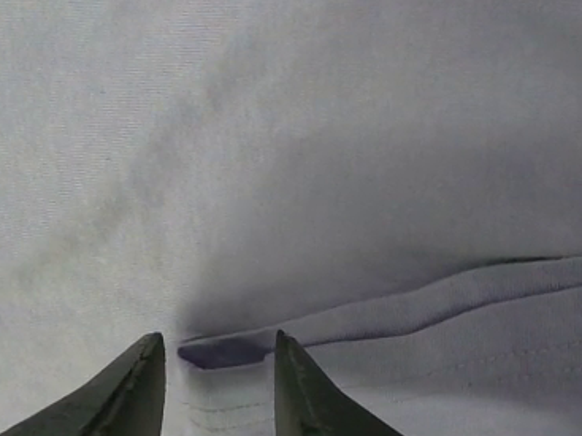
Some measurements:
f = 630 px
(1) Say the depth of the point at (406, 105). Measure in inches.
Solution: 5.5
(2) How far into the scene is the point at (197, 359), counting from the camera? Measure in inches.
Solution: 6.4
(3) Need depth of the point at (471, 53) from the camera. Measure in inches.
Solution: 5.4
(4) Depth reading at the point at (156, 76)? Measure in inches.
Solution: 5.6
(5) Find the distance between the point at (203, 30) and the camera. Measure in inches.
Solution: 5.5
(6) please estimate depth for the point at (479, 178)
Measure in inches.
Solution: 5.7
